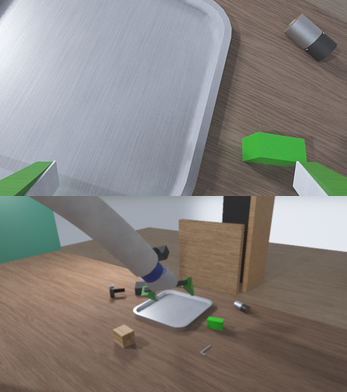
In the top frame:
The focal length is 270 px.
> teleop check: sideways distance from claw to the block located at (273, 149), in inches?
right 3.1 inches
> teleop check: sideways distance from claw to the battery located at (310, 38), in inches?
right 5.6 inches
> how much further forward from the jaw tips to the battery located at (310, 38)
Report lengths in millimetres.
around 189 millimetres
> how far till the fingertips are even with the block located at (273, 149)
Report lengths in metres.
around 0.096 metres
